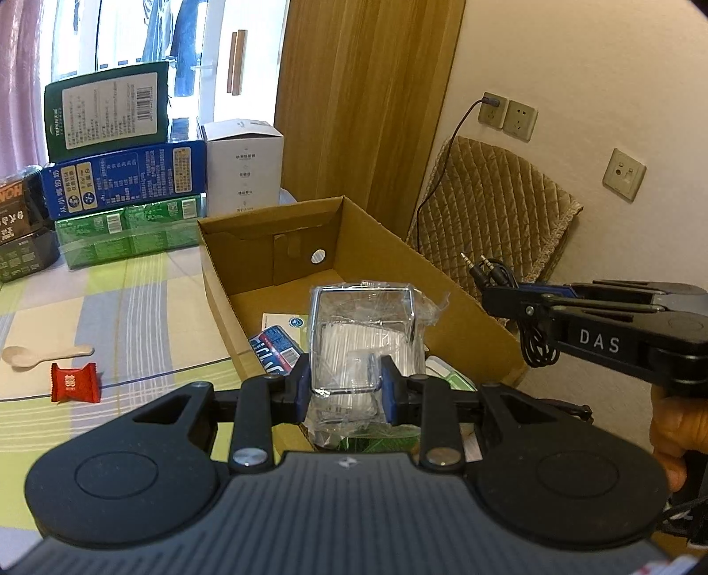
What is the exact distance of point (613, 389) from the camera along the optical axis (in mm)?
556

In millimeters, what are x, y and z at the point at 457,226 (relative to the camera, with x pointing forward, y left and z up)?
(833, -290, 148)

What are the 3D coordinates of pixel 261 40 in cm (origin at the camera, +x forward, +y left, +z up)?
(64.3, 21.5, 60.6)

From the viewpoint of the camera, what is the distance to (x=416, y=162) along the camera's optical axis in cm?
94.1

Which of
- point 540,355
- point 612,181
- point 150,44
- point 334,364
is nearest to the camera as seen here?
point 334,364

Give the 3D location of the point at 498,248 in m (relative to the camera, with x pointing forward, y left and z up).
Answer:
(0.730, -0.361, 0.082)

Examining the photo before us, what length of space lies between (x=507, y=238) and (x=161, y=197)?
2.347ft

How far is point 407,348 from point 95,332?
16.48 inches

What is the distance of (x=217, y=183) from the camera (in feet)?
1.64

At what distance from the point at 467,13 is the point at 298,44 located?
0.52 meters

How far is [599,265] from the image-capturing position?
0.57 meters

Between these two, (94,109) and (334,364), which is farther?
(94,109)

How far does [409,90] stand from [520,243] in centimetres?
49.2

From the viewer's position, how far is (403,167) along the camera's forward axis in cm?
92.9

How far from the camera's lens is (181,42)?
1.42m

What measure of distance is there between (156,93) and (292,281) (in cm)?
35.2

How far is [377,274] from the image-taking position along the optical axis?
0.44m

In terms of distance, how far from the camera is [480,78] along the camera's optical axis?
0.71m

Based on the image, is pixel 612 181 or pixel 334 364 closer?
pixel 334 364

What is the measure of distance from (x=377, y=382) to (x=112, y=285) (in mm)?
471

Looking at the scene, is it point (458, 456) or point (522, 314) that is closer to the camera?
point (458, 456)

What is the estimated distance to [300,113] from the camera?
67.1 cm

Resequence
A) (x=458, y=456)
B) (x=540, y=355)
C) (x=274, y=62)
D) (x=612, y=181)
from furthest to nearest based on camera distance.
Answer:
(x=274, y=62) → (x=612, y=181) → (x=540, y=355) → (x=458, y=456)
